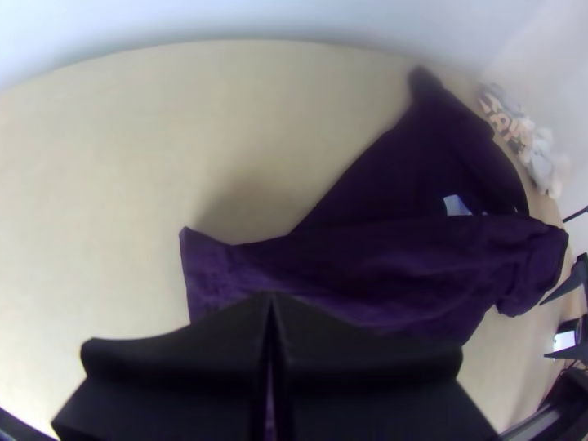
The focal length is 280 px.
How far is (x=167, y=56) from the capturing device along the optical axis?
0.31 m

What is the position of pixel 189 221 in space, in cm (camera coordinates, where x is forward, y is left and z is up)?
(23.9, 9.2, -0.1)

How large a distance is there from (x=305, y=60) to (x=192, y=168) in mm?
252

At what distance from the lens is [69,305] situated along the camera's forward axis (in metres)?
0.18

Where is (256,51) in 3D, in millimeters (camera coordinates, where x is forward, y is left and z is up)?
(353, 50, 246)

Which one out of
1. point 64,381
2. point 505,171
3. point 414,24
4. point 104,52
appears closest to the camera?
point 64,381

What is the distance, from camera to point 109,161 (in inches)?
9.24

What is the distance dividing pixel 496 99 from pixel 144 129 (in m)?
0.71

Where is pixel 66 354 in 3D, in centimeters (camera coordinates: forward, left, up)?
(16.1, 19.2, -11.6)

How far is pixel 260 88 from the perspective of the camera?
323 millimetres

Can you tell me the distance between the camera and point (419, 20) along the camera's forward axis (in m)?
0.58

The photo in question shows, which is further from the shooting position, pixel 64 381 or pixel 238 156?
pixel 238 156

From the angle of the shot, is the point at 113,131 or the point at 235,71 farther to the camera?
the point at 235,71

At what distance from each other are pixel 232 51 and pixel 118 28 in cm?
31.1

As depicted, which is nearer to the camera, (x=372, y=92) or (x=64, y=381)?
(x=64, y=381)

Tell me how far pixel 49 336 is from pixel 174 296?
0.429 feet

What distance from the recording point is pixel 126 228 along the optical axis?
0.718 feet

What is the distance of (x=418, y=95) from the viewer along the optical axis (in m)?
0.40

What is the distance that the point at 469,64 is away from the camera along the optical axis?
80.9 centimetres

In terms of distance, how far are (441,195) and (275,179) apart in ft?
0.72

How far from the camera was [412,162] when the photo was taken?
341 mm

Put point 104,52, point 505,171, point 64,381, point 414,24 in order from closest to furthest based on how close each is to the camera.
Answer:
point 64,381, point 505,171, point 104,52, point 414,24

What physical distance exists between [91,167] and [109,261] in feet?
0.34
